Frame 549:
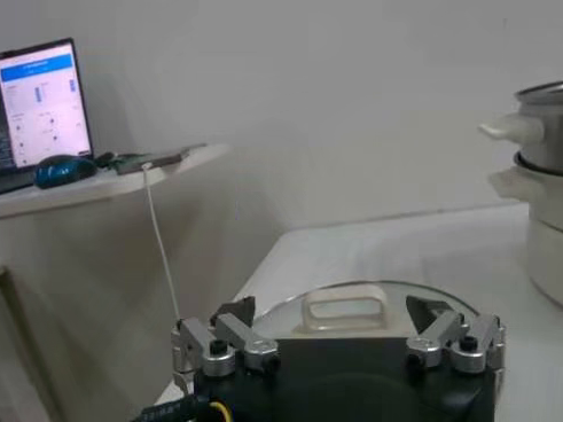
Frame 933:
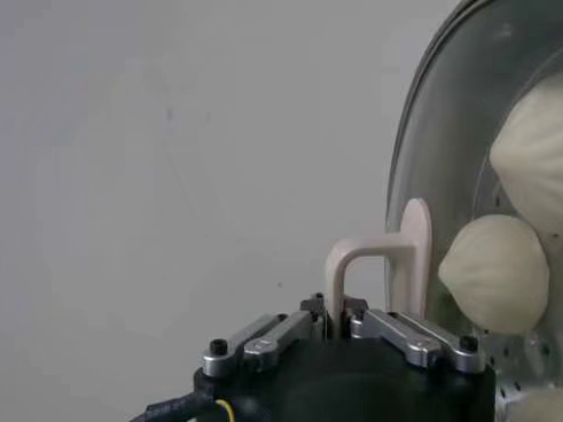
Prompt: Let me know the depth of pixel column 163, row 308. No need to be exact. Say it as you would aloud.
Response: fifty-two centimetres

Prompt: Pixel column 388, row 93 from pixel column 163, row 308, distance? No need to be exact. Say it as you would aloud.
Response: forty-one centimetres

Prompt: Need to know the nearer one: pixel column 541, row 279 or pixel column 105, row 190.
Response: pixel column 541, row 279

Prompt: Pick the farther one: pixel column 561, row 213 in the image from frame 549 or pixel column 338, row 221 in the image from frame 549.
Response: pixel column 338, row 221 in the image from frame 549

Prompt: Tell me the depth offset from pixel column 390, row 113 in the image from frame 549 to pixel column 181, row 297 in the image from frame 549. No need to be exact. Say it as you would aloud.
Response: twenty-six centimetres

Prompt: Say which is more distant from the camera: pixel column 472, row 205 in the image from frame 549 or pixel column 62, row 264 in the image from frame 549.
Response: pixel column 62, row 264 in the image from frame 549

